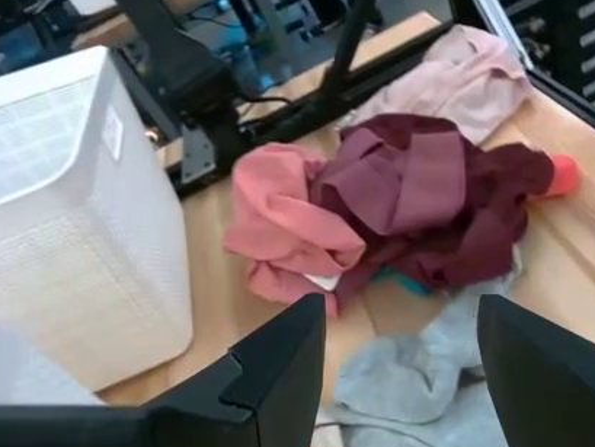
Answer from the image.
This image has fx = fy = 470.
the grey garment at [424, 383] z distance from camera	29 cm
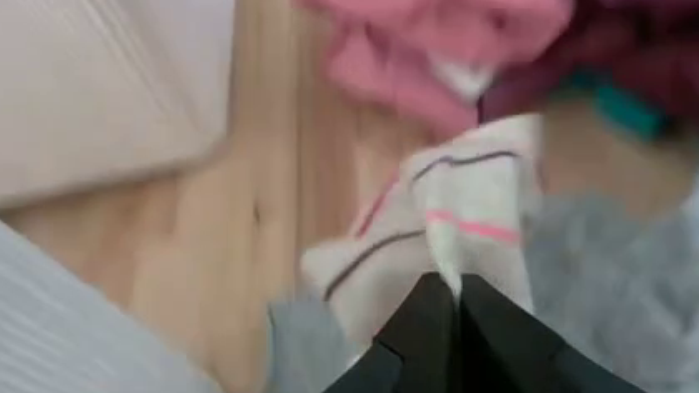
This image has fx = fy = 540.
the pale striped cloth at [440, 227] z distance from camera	12 cm
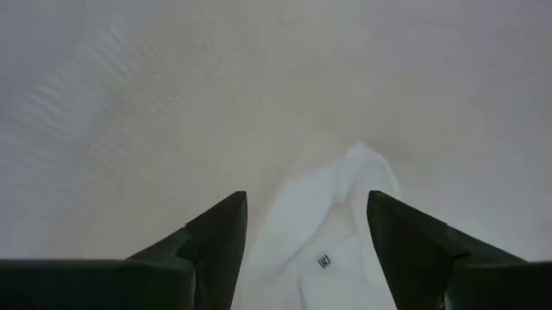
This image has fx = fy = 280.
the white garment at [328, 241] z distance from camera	22 cm
